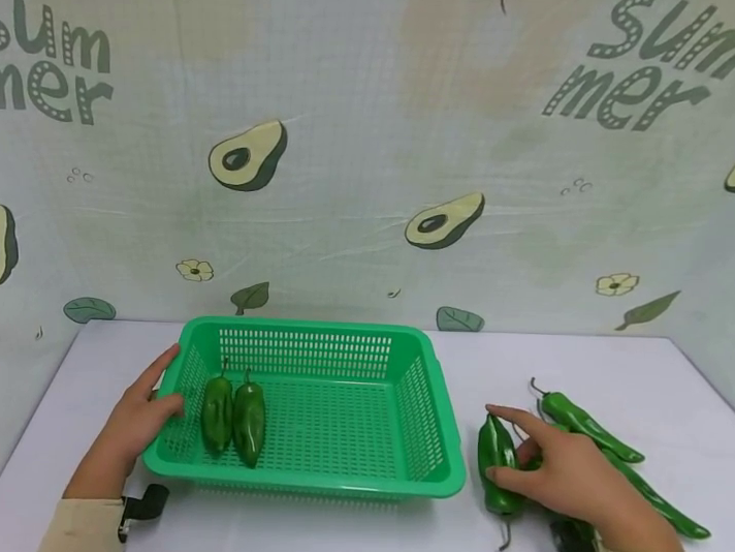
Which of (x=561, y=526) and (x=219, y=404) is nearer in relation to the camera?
(x=561, y=526)

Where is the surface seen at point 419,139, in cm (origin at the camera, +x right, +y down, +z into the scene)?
(5.5, -17.1, 57.0)

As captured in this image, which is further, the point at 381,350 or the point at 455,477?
the point at 381,350

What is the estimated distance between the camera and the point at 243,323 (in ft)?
2.139

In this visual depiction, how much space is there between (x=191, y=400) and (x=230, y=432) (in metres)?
0.072

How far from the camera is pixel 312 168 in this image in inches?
22.74

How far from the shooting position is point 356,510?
56.3cm

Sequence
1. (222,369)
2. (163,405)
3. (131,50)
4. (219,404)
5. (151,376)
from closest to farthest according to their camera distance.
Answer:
(131,50)
(163,405)
(151,376)
(219,404)
(222,369)

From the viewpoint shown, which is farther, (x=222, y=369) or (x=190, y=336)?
(x=222, y=369)

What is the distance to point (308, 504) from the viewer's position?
1.810 feet

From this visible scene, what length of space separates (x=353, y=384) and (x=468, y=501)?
8.55 inches

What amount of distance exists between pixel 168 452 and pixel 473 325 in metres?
0.546

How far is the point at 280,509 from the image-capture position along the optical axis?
1.775 feet

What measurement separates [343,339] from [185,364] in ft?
0.750

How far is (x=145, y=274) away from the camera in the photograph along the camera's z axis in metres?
0.684

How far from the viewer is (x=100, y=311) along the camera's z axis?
2.431 ft

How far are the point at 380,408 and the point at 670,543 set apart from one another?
32.5 cm

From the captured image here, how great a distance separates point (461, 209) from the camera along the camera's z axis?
0.652 m

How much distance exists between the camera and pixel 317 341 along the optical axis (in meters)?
0.684

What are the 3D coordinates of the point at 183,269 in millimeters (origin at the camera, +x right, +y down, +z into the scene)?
(-277, -11, 680)

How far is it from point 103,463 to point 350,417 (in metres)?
0.339

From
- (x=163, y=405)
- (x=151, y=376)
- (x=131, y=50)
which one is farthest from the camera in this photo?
(x=151, y=376)

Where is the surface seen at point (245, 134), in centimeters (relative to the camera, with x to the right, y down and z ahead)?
(-13.7, -17.7, 52.3)
